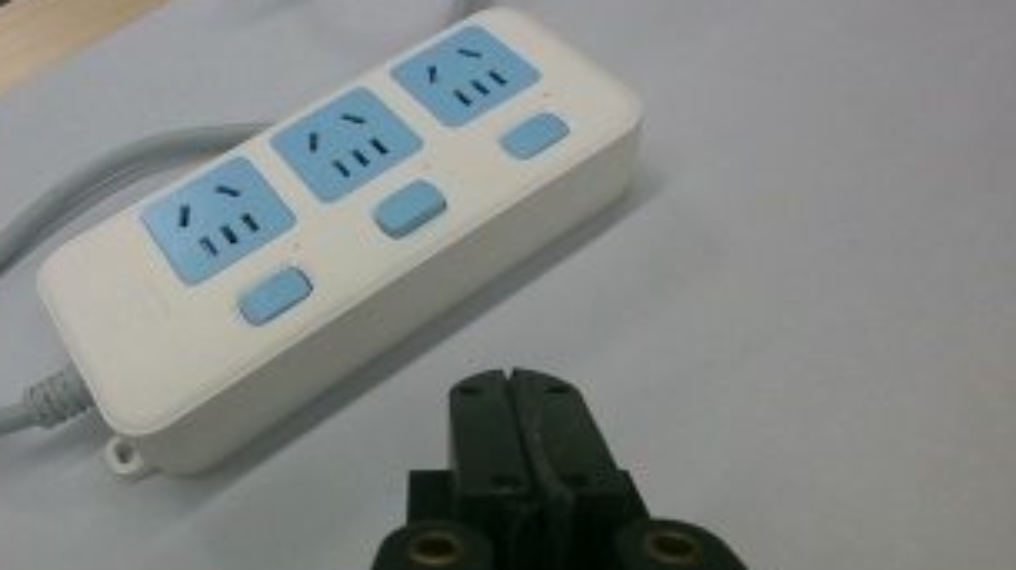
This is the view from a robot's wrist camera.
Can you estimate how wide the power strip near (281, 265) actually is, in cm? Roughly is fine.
Approx. 7 cm.

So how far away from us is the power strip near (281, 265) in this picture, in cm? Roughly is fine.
Approx. 19 cm.

